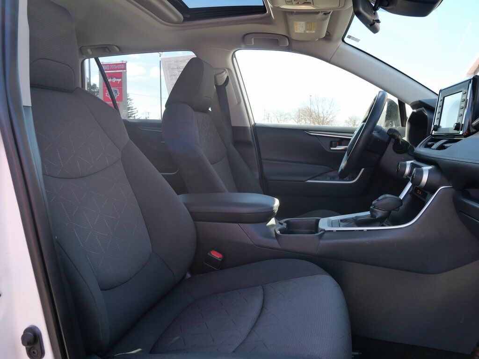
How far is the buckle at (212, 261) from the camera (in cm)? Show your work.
Edges: (218, 251), (210, 268)
Real size ≈ 5.3 cm
Size in pixels = √((218 - 210)² + (268 - 251)²) = 19 px
Focal length ≈ 330 px
Distance from the camera = focal length × real size / size in pixels = 330 × 5.3 / 19 = 92.1 cm
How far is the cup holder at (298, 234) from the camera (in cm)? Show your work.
Edges: (274, 233), (322, 233)
Real size ≈ 14.9 cm
Size in pixels = 322 - 274 = 48 px
Distance from the camera = focal length × real size / size in pixels = 330 × 14.9 / 48 = 102.4 cm
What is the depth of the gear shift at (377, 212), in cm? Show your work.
Edges: (359, 226), (394, 195)
Real size ≈ 13.7 cm
Size in pixels = √((394 - 359)² + (226 - 195)²) = 47 px
Distance from the camera = focal length × real size / size in pixels = 330 × 13.7 / 47 = 96.2 cm
